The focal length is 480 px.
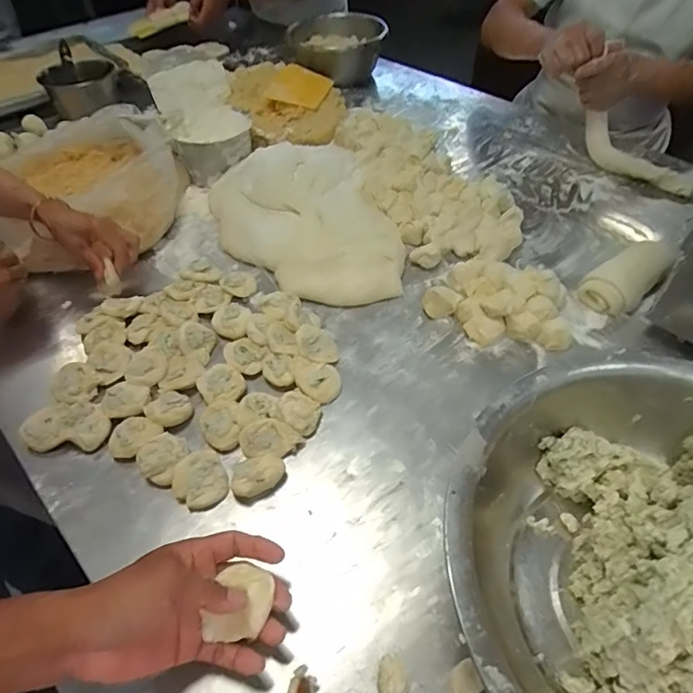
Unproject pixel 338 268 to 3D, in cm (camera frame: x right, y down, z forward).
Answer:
(-1.2, -11.5, 71.1)

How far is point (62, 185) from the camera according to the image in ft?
2.816

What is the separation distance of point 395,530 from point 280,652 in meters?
0.151

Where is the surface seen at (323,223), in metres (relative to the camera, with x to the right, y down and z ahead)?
(-0.035, -0.191, 0.745)

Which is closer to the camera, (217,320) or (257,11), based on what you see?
(217,320)

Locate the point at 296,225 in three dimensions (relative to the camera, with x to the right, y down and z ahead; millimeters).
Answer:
(-77, -187, 740)

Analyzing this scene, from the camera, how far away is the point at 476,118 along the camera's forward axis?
3.639 feet

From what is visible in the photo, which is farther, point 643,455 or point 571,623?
point 643,455

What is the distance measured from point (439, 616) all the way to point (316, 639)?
112mm

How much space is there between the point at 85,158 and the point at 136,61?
56.1 cm

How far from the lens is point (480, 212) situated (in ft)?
2.624

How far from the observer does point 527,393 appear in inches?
17.96

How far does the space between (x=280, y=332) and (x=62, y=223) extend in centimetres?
33.3

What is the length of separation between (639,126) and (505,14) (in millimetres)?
451

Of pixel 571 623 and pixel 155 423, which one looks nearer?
pixel 571 623

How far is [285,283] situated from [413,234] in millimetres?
230

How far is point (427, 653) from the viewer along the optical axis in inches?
16.25

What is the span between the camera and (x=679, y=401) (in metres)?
0.479

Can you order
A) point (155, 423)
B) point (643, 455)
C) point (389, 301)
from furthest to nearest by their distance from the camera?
point (389, 301)
point (155, 423)
point (643, 455)

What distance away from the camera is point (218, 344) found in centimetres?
65.0

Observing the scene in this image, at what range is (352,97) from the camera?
46.59 inches

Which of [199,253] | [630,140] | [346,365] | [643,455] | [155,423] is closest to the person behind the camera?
[643,455]

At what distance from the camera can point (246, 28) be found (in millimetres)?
1605
